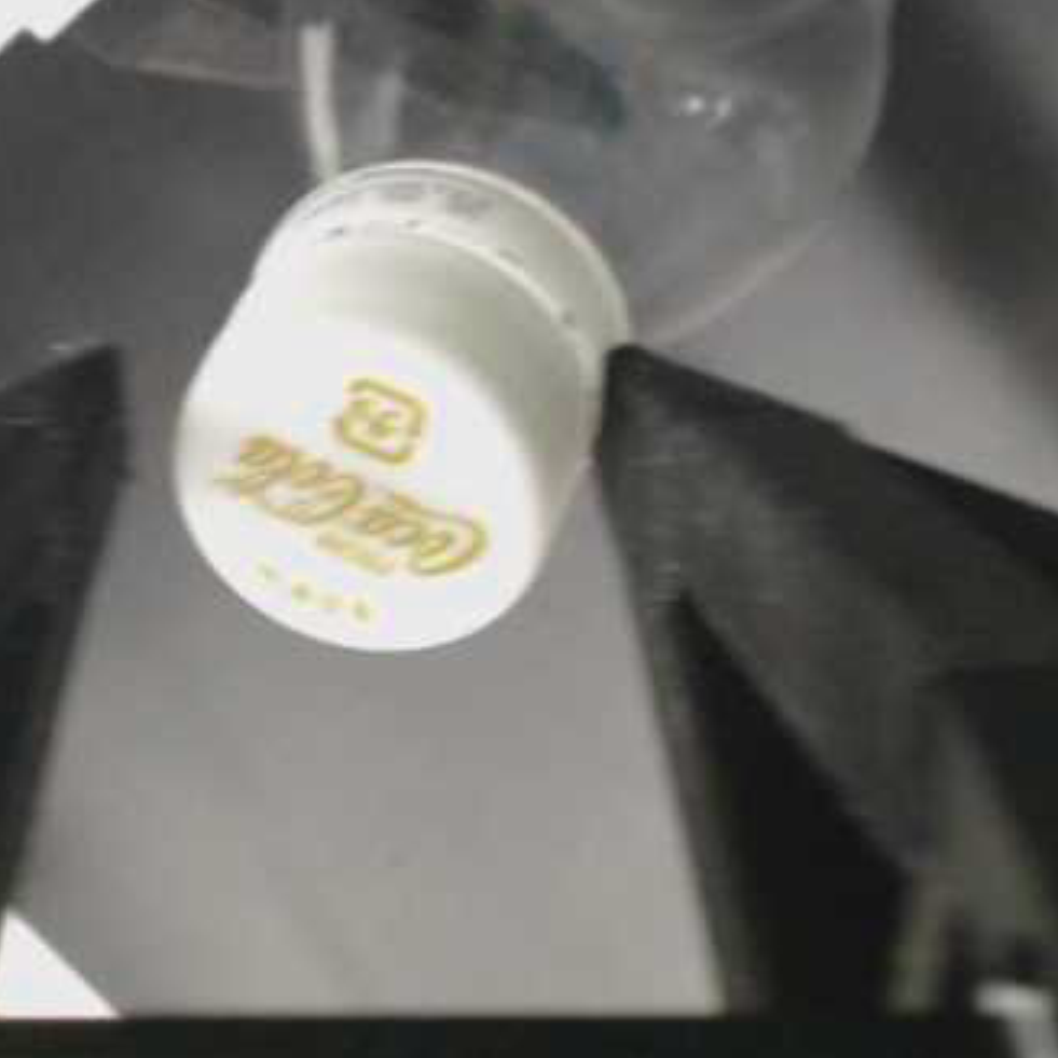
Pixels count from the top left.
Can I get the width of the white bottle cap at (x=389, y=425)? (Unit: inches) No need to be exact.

1 in, roughly.

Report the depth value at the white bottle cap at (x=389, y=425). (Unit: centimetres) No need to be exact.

I'd estimate 15 cm.

